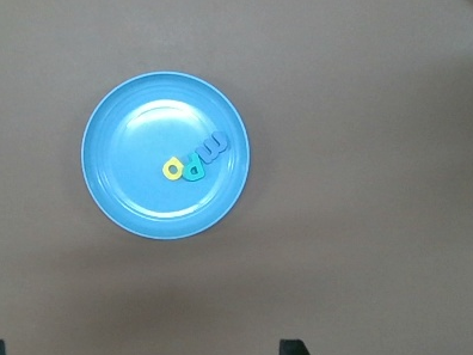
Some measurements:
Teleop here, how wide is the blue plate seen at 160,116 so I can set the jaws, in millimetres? ~197 mm
